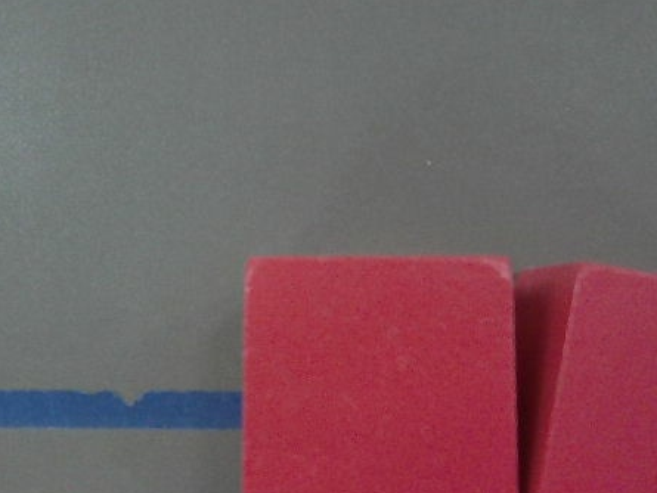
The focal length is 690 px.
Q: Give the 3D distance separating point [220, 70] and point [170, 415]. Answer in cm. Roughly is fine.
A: about 9 centimeters
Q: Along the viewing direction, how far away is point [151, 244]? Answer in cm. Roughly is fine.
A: about 18 centimeters
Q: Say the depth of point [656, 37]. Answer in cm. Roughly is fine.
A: about 18 centimeters
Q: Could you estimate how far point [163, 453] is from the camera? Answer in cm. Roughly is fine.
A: about 18 centimeters
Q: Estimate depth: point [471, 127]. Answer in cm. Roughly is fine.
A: about 18 centimeters
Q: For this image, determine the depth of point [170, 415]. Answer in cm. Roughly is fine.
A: about 18 centimeters
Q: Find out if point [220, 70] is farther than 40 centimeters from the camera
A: no
